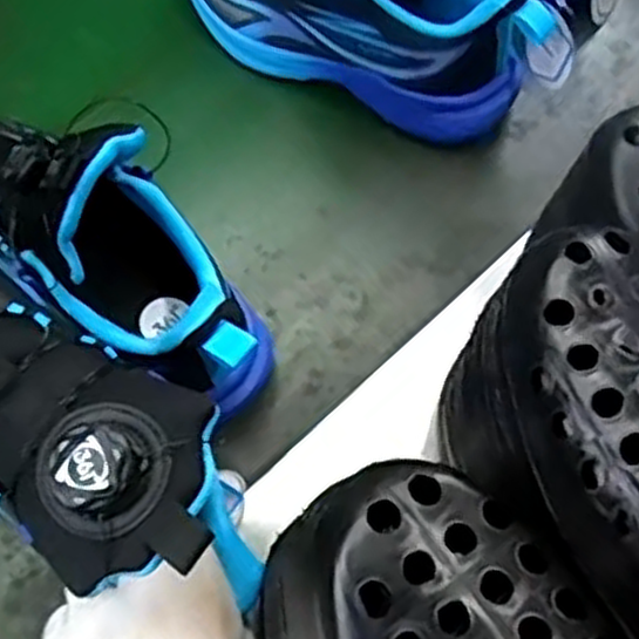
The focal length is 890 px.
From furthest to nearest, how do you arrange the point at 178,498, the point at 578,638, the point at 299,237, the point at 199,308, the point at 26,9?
the point at 26,9 > the point at 299,237 > the point at 199,308 > the point at 178,498 > the point at 578,638

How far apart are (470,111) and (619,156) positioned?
146 millimetres

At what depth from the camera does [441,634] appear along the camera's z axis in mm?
261

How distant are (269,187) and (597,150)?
0.672ft

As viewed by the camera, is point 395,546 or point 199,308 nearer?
point 395,546

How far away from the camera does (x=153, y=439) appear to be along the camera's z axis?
11.84 inches

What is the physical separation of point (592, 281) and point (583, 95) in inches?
11.85

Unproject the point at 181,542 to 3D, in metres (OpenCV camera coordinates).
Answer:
(-0.044, 0.070, 0.287)

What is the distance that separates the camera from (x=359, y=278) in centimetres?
50.4

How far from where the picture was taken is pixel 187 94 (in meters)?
0.545

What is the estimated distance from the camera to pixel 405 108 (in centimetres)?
52.1

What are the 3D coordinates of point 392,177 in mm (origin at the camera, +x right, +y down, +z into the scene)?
(44, -87, 541)

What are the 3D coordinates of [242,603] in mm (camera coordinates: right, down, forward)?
(-31, 113, 367)

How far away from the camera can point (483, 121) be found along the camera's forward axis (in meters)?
0.515

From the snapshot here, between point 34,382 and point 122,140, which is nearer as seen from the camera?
point 34,382

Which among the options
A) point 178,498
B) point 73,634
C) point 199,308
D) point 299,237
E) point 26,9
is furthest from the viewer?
point 26,9

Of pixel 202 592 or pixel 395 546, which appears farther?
pixel 202 592

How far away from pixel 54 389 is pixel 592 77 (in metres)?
0.402

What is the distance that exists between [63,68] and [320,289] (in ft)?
0.736

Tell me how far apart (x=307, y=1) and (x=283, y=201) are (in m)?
0.114

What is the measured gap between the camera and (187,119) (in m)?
0.539

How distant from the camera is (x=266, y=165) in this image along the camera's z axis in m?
0.532

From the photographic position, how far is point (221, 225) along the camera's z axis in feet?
1.686
